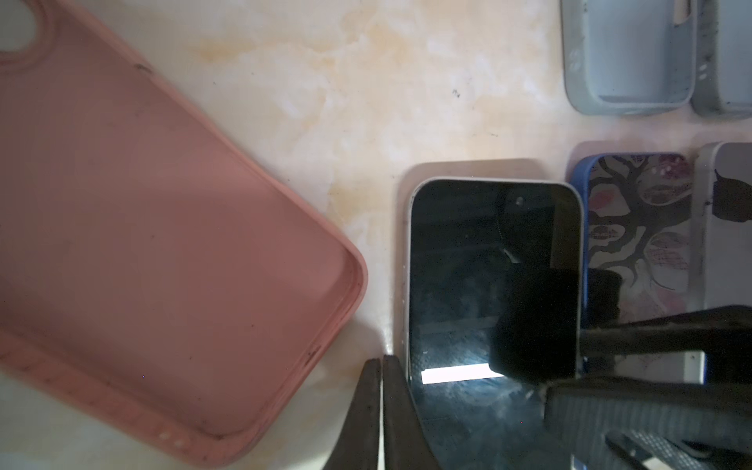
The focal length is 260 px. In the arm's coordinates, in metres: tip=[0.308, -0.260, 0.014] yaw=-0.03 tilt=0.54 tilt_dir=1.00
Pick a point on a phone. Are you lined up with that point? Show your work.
Phone: at (494, 234)
Where the gripper would land: (376, 368)
Gap right in the picture ≈ 0.048 m
Gap up in the picture ≈ 0.046 m
Picture right, in the arm's axes = (cos(yaw), sin(yaw)) = (cos(-0.03), sin(-0.03)) = (1.000, -0.030)
Picture up, in the arm's axes = (-sin(yaw), cos(yaw)) = (0.030, 1.000)
Move = gap right × picture right + gap up × picture up = 0.048 × (1.000, -0.030) + 0.046 × (0.030, 1.000) = (0.049, 0.045) m
Target = tip + move = (0.308, -0.260) + (0.049, 0.045) = (0.357, -0.215) m
Length of the move = √(0.049² + 0.045²) = 0.067 m
Lined up (within 0.02 m)? 0.067 ≥ 0.02, so no
